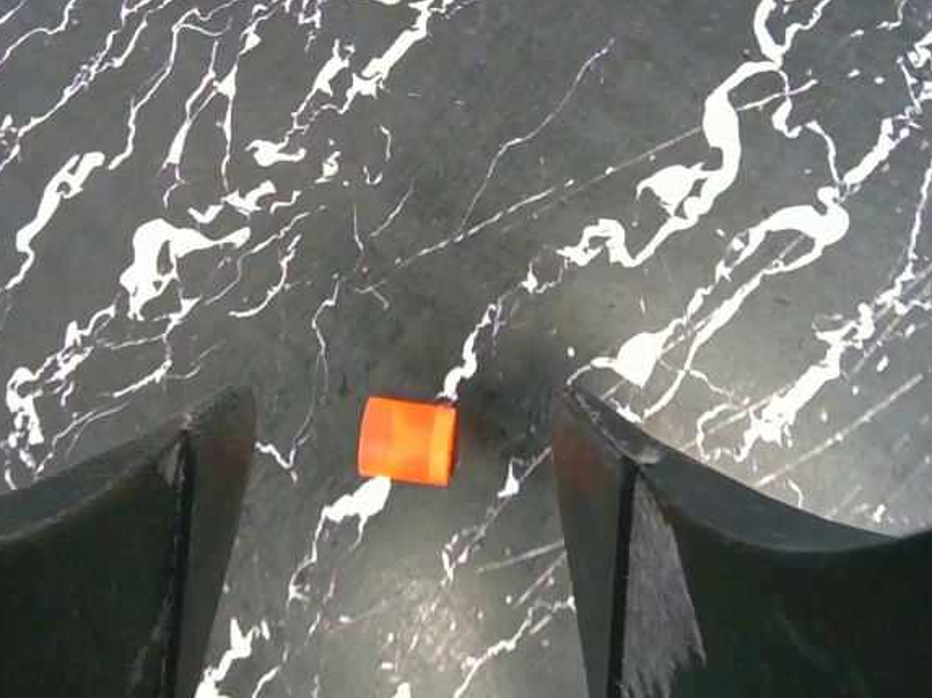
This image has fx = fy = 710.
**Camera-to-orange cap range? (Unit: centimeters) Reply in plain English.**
Maybe 23.9 cm.

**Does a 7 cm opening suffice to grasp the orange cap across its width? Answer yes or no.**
yes

